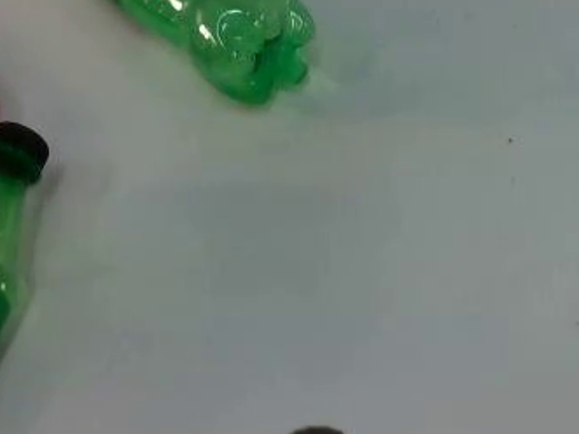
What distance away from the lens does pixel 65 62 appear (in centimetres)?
59.8

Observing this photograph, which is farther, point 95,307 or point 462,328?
point 95,307

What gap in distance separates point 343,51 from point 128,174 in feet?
0.441

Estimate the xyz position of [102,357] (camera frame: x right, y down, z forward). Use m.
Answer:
(-0.080, 0.061, 0.472)

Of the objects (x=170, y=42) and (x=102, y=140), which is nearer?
(x=102, y=140)

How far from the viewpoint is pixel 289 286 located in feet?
1.585

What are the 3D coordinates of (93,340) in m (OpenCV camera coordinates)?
(-0.085, 0.054, 0.478)

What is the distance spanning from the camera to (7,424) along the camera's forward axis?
0.457 metres

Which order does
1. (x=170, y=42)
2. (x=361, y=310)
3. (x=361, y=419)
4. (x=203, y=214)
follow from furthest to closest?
1. (x=170, y=42)
2. (x=203, y=214)
3. (x=361, y=310)
4. (x=361, y=419)

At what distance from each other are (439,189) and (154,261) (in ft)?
0.453

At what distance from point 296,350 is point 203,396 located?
0.043 m

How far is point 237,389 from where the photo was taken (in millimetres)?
452

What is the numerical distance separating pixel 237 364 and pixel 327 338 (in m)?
0.040

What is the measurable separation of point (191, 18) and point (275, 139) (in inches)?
2.87

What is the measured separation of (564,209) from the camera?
1.613 ft

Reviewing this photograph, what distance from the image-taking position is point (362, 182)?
51.7cm

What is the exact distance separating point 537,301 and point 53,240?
0.748 ft

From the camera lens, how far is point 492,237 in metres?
0.486

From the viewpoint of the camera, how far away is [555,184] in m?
0.501

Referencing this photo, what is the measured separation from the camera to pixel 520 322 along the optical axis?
1.491 feet

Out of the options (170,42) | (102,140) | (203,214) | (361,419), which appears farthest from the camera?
(170,42)

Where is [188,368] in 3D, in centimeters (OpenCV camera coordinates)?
(-4.3, 6.5, 46.2)
